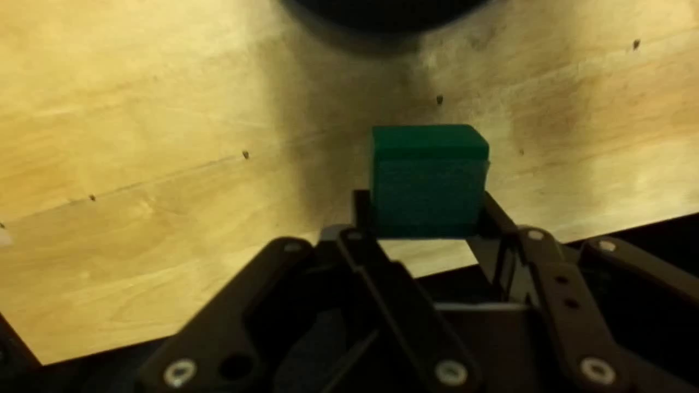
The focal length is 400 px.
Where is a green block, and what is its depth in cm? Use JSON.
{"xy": [430, 157], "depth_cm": 14.2}
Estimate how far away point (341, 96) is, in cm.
28.2
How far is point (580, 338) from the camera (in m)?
0.075
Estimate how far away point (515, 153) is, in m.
0.297
